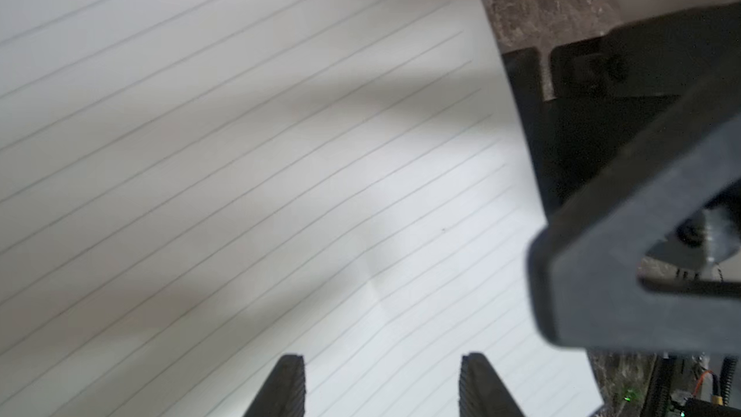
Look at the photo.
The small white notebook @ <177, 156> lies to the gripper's left.
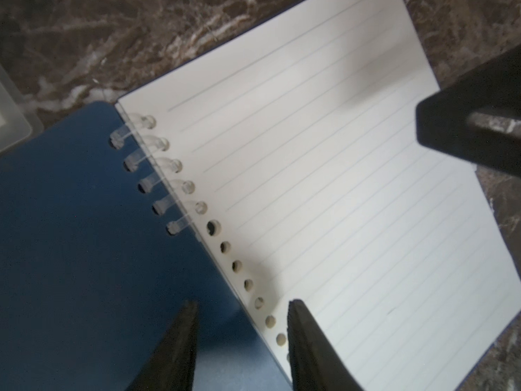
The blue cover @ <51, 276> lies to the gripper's left.
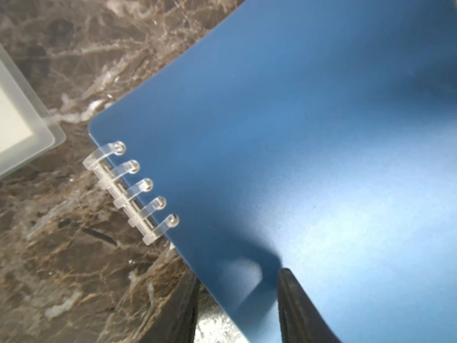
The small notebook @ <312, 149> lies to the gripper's right.
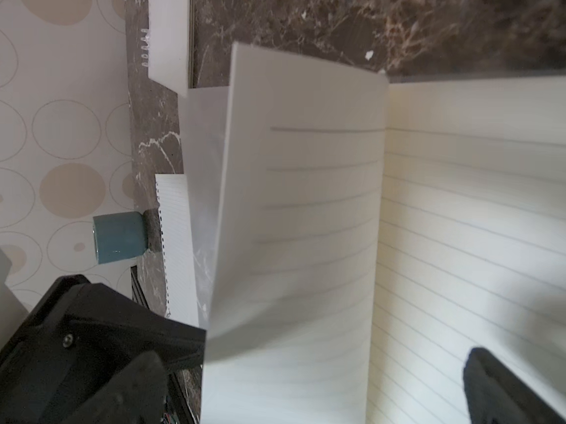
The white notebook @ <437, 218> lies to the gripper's right.
